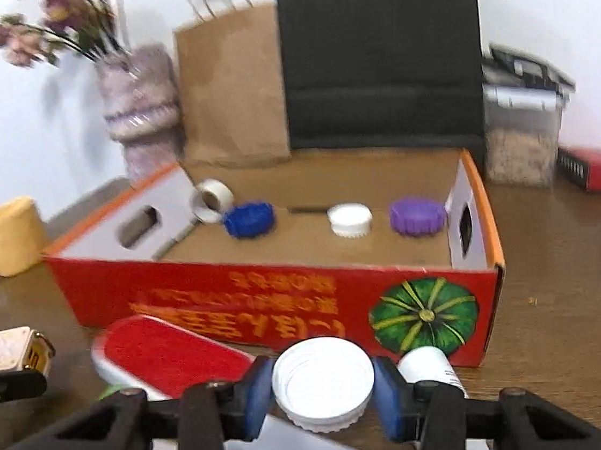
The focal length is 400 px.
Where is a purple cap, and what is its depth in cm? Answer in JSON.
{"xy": [413, 214], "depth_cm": 37.0}
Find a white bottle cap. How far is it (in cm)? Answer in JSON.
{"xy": [323, 376], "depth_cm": 13.6}
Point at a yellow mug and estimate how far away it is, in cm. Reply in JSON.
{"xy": [13, 236], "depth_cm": 39.7}
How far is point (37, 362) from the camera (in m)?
0.214
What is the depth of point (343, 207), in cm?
40.5
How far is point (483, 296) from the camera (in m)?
0.197
